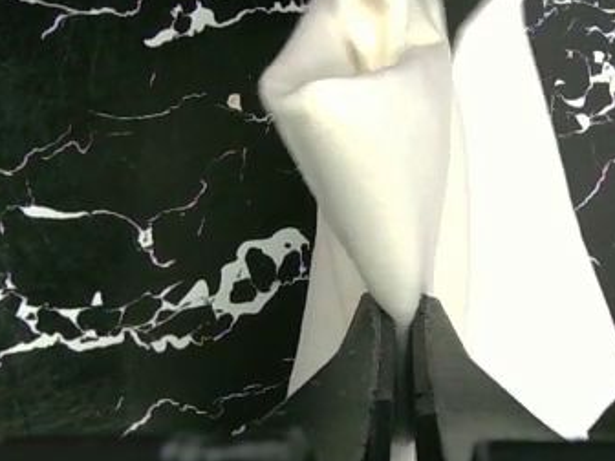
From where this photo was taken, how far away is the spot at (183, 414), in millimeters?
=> Roughly 265 mm from the viewpoint.
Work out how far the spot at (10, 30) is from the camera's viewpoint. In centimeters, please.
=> It's roughly 23.6 cm from the lens.
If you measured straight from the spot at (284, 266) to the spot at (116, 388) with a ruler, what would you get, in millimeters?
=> My estimate is 72 mm.
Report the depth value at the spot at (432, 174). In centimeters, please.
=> Approximately 15.9 cm.
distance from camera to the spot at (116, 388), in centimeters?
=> Its depth is about 25.5 cm.
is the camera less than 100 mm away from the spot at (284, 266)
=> no
